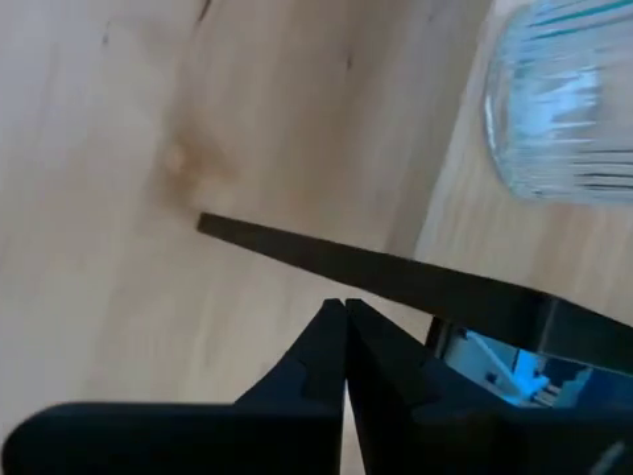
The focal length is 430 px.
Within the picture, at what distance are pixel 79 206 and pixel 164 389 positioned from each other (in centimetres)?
10.4

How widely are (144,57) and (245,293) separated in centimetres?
13.0

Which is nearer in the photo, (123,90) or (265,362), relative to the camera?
(123,90)

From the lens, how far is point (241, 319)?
0.242 m

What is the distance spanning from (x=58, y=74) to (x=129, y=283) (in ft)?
0.318

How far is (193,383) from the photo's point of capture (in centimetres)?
23.1

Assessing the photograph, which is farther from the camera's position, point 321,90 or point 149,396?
point 321,90

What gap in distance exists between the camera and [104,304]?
0.653 ft

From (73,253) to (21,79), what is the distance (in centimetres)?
7.5

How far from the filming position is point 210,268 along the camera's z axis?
0.744 feet

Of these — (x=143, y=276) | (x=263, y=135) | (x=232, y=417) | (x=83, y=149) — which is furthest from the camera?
(x=263, y=135)

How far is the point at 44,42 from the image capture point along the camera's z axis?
0.170 meters

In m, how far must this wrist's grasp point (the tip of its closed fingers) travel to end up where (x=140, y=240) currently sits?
0.133

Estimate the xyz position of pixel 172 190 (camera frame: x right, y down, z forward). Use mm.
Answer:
(-72, -23, 209)

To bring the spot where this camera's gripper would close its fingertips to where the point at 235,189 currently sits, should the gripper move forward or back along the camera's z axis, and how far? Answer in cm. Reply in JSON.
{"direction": "forward", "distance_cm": 11.8}

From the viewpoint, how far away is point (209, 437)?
0.035 meters

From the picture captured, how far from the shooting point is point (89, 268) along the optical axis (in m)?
0.193

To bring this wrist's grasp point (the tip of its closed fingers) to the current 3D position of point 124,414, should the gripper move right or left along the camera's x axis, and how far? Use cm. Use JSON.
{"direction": "left", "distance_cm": 2.2}

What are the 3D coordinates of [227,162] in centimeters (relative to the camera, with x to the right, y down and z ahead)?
(-4.7, -3.9, 22.3)

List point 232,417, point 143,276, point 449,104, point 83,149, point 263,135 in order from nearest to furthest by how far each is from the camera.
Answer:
point 232,417 < point 83,149 < point 143,276 < point 263,135 < point 449,104

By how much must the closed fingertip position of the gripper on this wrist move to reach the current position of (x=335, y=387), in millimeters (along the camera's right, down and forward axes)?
(-3, 2, -47)

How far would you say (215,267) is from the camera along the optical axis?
22.8 cm

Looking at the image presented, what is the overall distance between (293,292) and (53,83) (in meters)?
0.161

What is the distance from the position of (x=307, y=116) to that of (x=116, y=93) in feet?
0.337

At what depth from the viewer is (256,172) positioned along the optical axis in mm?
233

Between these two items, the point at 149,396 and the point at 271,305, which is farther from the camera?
the point at 271,305

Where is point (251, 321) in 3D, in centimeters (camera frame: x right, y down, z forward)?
(-3.8, 4.8, 24.5)
